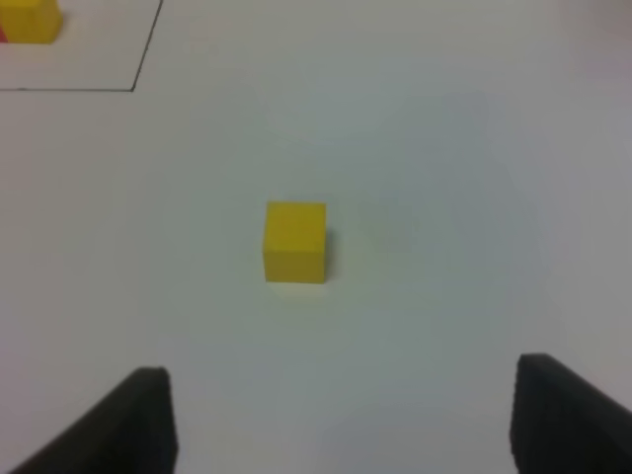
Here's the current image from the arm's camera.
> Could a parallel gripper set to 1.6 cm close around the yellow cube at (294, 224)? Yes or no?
no
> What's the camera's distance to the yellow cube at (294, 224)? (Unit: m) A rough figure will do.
I'd estimate 0.39 m.
